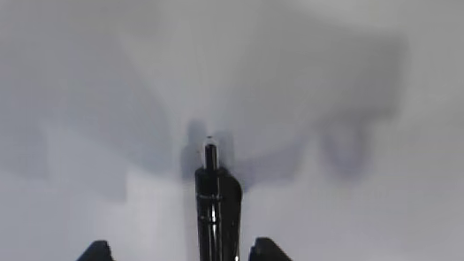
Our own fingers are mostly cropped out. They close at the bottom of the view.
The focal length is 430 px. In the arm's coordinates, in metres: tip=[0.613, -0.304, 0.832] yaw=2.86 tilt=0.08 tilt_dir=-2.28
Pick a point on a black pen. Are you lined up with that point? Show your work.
Black pen: pixel (217, 257)
Going straight down, the gripper lands at: (173, 196)
Offset right in the image ≈ 0.016 m
Offset up in the image ≈ -0.018 m
Image right, in the arm's axes = (cos(yaw), sin(yaw)) = (cos(2.86), sin(2.86)) = (-0.961, 0.278)
Image up, in the arm's axes = (-sin(yaw), cos(yaw)) = (-0.278, -0.961)
Move = offset right × image right + offset up × image up = 0.016 × (-0.961, 0.278) + (-0.018) × (-0.278, -0.961) = (-0.010, 0.022) m
New position = tip + move = (0.613, -0.304) + (-0.010, 0.022) = (0.603, -0.282) m
Length of the move = √((-0.010)² + 0.022²) = 0.024 m
Lined up (within 0.02 m)? 0.024 ≥ 0.02, so no
